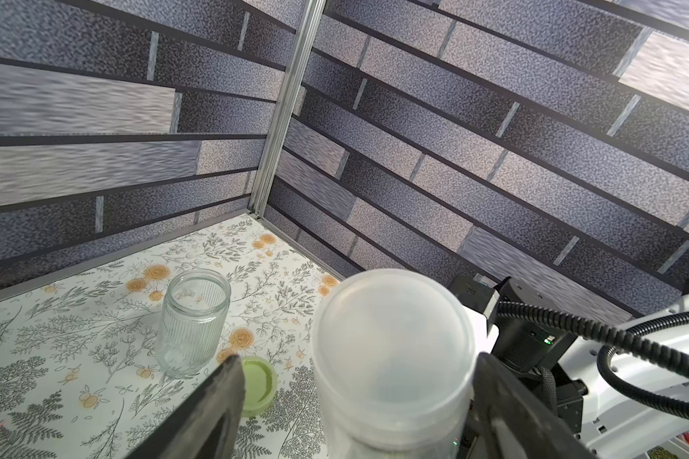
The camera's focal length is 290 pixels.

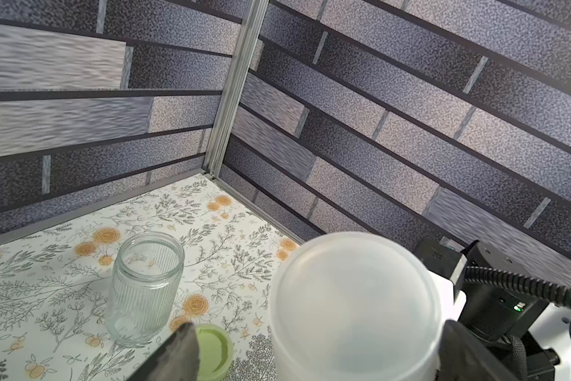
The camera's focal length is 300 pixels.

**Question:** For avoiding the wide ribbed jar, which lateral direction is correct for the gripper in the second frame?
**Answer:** right

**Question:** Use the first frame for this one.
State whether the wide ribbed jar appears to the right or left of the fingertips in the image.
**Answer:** left

